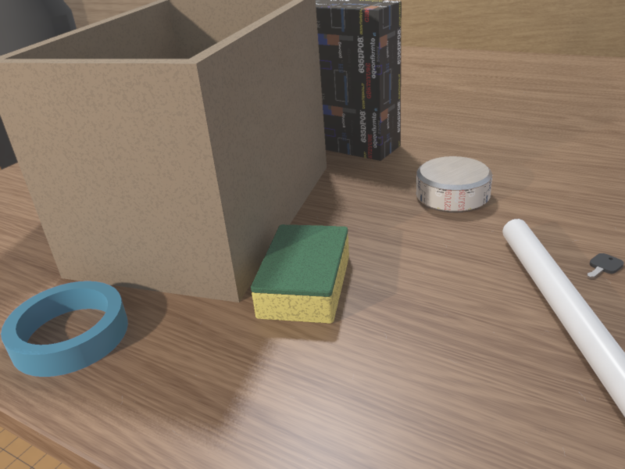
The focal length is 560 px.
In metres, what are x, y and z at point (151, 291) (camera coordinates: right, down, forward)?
(-0.157, 0.055, 0.551)

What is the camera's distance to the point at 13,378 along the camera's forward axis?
46.1cm

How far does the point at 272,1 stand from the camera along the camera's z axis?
0.66 m

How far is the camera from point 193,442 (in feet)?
1.29

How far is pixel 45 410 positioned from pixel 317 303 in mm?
225

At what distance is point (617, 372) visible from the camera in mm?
387

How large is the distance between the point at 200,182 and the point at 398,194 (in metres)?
0.29

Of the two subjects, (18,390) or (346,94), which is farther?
(346,94)

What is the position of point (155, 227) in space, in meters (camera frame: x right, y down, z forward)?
(-0.141, -0.007, 0.507)

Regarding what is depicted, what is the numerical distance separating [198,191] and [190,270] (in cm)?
8.7

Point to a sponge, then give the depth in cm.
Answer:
[301, 273], 49.5 cm

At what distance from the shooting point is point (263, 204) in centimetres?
56.1

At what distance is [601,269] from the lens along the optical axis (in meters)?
0.52

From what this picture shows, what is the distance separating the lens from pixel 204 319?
50.8cm

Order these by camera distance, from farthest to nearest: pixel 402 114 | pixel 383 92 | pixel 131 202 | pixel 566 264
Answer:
pixel 402 114 → pixel 383 92 → pixel 566 264 → pixel 131 202

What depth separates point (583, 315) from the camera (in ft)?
1.43

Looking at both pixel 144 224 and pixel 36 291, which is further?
pixel 36 291

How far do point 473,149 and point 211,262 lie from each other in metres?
0.44

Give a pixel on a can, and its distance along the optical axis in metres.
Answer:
[454, 184], 0.620 metres

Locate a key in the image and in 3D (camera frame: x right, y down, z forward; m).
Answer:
(605,265), at (0.272, 0.029, 0.526)
